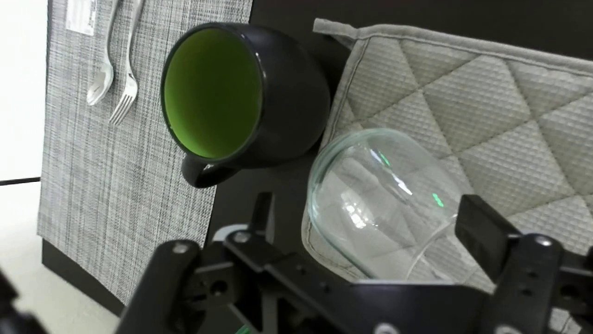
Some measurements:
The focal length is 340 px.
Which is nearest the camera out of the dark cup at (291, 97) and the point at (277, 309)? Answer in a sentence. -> Of the dark cup at (291, 97) and the point at (277, 309), the one in front from the camera's view is the point at (277, 309).
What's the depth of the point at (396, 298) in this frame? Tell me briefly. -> The scene depth at the point at (396, 298) is 9.0 cm.
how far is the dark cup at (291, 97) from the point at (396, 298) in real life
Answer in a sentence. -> The direct distance between the point at (396, 298) and the dark cup at (291, 97) works out to 15.0 cm.
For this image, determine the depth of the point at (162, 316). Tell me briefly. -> The depth of the point at (162, 316) is 8.1 cm.
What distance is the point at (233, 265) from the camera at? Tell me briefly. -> The point at (233, 265) sits 11.2 cm from the camera.
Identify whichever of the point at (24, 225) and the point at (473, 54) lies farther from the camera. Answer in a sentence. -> Of the two, the point at (24, 225) and the point at (473, 54), the farther is the point at (24, 225).
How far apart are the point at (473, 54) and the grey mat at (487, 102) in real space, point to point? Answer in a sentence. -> The direct distance between the point at (473, 54) and the grey mat at (487, 102) works out to 3.4 cm.
